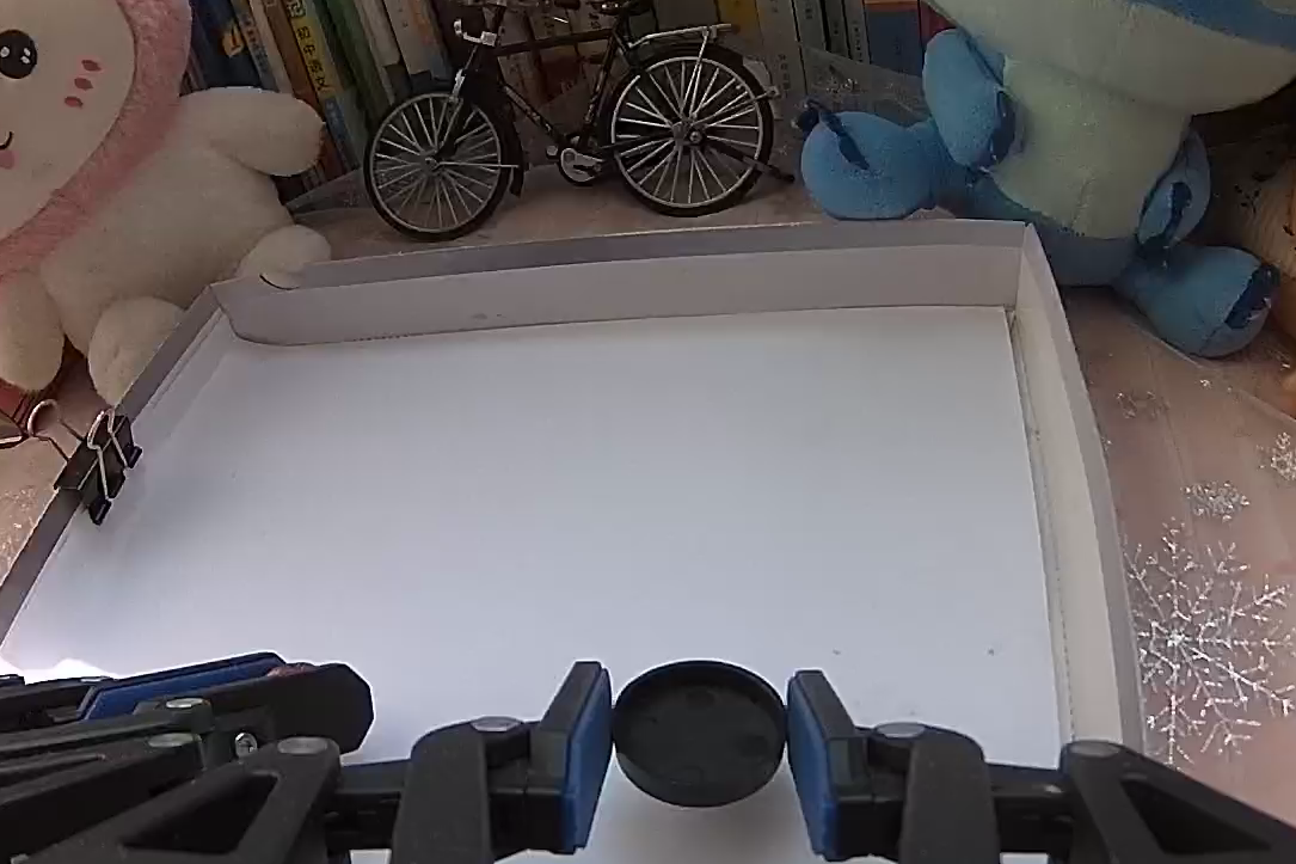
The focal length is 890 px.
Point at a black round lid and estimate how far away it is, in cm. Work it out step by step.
Pixel: (696, 727)
Edges: (699, 661), (699, 806)
Apparent size = 806 - 661 = 145 px
Real size ≈ 2.6 cm
Distance = focal length * real size / apparent size = 890 * 2.6 / 145 = 16.0 cm
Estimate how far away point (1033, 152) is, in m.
0.232
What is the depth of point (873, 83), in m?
0.325
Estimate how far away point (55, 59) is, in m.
0.214
